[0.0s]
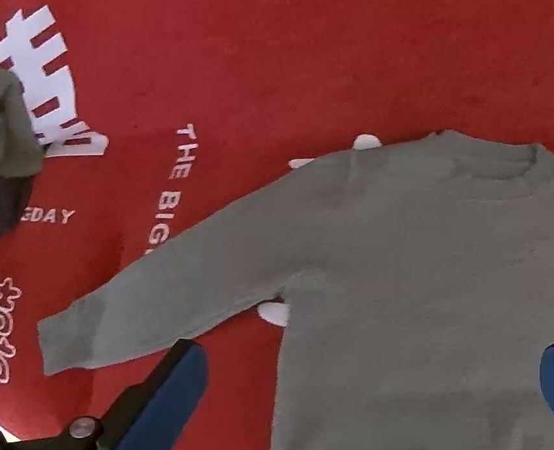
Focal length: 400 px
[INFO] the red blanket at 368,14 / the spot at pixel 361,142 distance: 17.2cm
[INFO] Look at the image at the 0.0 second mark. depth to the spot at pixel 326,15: 35.6cm
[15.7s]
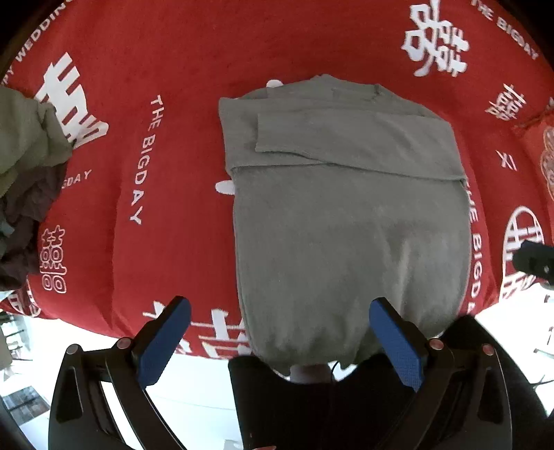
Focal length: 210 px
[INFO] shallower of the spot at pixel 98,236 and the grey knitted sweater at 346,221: the grey knitted sweater at 346,221
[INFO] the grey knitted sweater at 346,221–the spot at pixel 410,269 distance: 12.2cm
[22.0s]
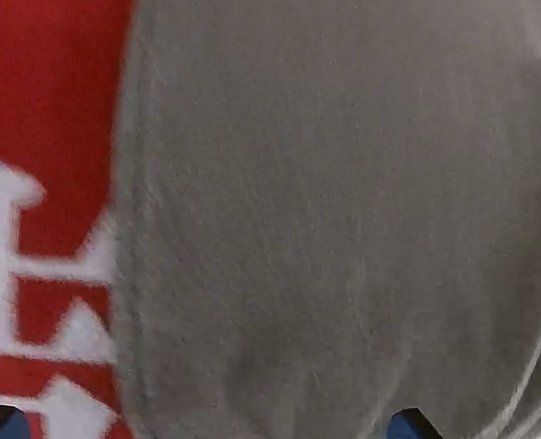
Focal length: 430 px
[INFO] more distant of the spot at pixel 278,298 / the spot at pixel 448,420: the spot at pixel 448,420
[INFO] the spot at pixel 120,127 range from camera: 11.2cm
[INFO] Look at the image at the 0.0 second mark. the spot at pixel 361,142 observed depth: 47.6cm
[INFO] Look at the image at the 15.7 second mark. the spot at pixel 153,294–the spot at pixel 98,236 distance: 19.9cm
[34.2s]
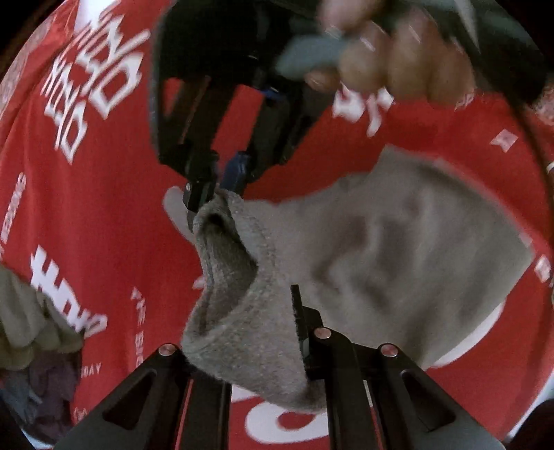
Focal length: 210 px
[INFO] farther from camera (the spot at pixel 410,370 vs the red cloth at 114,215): the red cloth at 114,215
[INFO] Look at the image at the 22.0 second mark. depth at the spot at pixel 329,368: 13.1cm
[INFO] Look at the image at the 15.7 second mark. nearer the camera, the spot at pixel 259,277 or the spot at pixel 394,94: the spot at pixel 259,277
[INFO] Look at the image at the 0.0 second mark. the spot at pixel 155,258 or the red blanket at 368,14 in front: the red blanket at 368,14
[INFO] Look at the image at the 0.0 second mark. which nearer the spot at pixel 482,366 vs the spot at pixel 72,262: the spot at pixel 482,366
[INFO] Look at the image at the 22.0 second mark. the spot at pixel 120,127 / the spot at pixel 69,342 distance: 6.5cm
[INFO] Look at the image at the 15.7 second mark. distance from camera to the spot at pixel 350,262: 27.2cm
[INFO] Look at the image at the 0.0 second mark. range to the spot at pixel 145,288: 48.8cm
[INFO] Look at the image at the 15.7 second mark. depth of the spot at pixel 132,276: 31.3cm
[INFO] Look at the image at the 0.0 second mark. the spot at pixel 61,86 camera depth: 53.4cm
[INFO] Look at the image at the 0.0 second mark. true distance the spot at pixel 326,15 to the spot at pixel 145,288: 37.9cm
